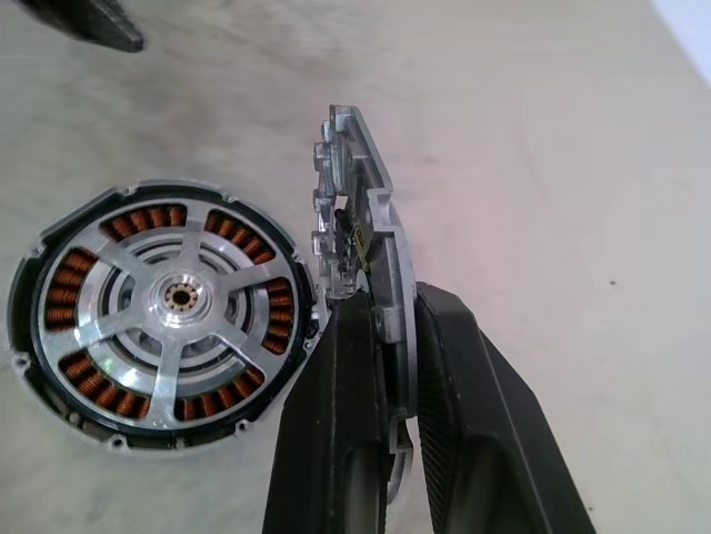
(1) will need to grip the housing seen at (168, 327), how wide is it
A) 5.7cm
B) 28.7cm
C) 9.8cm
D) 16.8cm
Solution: C)
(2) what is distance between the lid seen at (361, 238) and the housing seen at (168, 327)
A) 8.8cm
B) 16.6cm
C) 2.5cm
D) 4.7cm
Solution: A)
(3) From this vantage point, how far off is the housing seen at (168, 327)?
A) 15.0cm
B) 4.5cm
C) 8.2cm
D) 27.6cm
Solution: A)
